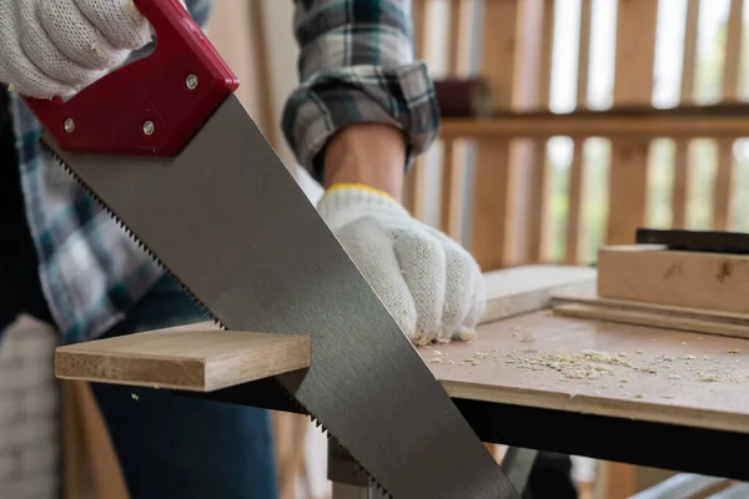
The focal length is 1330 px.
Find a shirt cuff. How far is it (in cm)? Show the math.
Pixel: (361, 107)
Endpoints: (282, 122), (435, 96)
Size in pixels = √((435 - 282)² + (122 - 96)²) = 155 px
Physical size ≈ 13.8 cm
Depth = focal length · physical size / size in pixels = 1330 · 13.8 / 155 = 118.4 cm
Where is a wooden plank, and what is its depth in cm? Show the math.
Pixel: (272, 352)
Endpoints: (63, 378), (594, 281)
Size in pixels = √((594 - 63)² + (378 - 281)²) = 540 px
Physical size ≈ 33.9 cm
Depth = focal length · physical size / size in pixels = 1330 · 33.9 / 540 = 83.5 cm
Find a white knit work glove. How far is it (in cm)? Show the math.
Pixel: (407, 265)
Endpoints: (330, 188), (474, 331)
Size in pixels = √((474 - 330)² + (331 - 188)²) = 203 px
Physical size ≈ 15.2 cm
Depth = focal length · physical size / size in pixels = 1330 · 15.2 / 203 = 99.6 cm
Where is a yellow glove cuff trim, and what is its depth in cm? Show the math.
Pixel: (357, 187)
Endpoints: (330, 186), (392, 197)
Size in pixels = √((392 - 330)² + (197 - 186)²) = 63 px
Physical size ≈ 5.4 cm
Depth = focal length · physical size / size in pixels = 1330 · 5.4 / 63 = 114.0 cm
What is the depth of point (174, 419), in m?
1.235
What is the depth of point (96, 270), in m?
1.256
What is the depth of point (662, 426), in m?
0.816
